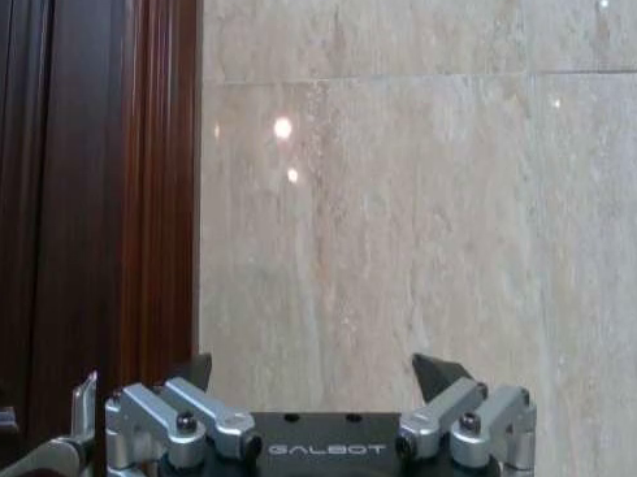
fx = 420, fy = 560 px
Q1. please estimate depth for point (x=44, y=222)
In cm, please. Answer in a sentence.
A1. In this image, the depth of point (x=44, y=222) is roughly 38.4 centimetres.

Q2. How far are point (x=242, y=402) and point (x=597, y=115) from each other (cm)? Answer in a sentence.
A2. The actual distance between point (x=242, y=402) and point (x=597, y=115) is close to 28.8 centimetres.

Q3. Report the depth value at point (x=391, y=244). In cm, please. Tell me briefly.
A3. The distance from the camera to point (x=391, y=244) is 29.4 centimetres.

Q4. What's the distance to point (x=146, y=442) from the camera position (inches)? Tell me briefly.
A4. The camera is separated from point (x=146, y=442) by 5.5 inches.

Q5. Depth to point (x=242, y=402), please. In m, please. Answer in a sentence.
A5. In this image, the depth of point (x=242, y=402) is roughly 0.282 metres.

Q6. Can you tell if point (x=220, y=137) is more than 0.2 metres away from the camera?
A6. Yep.

